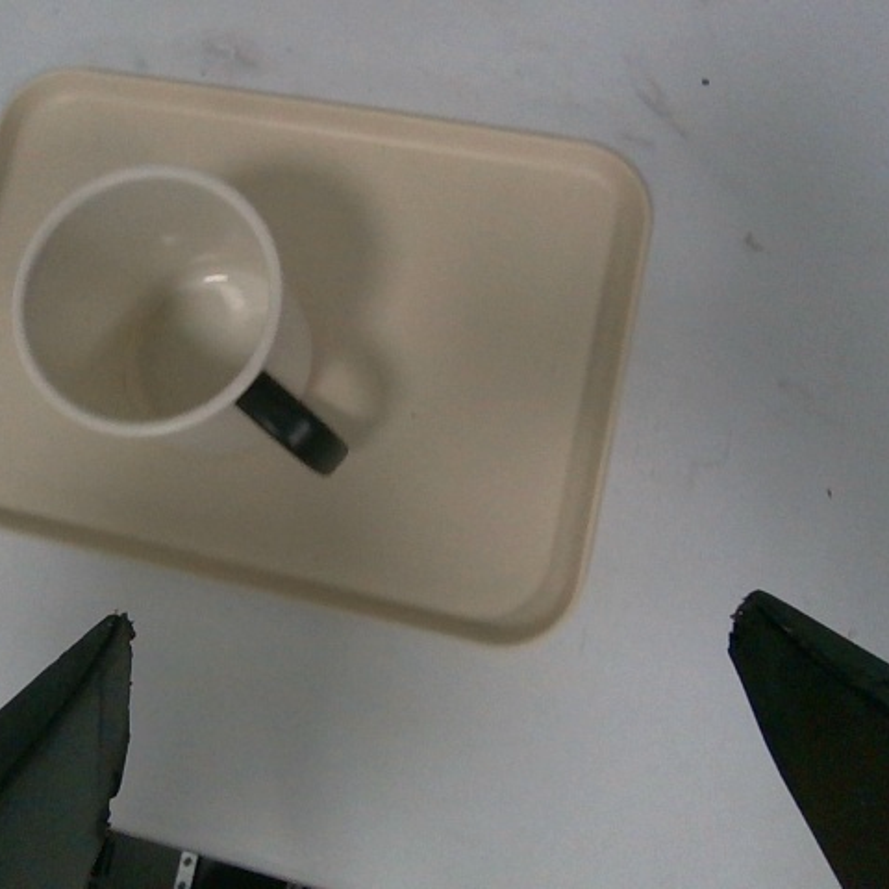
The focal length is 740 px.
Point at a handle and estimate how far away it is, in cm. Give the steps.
Location: (265, 399)
Edge pixels: (250, 387), (338, 464)
Apparent size = √((338 − 250)² + (464 − 387)²) = 117 px
Real size ≈ 4.2 cm
Depth = focal length × real size ÷ apparent size = 740 × 4.2 ÷ 117 = 26.6 cm
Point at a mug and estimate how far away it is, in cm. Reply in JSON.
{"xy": [154, 323], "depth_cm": 33.7}
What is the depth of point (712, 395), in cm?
31.1
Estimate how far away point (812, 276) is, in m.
0.31
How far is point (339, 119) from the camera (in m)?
0.34
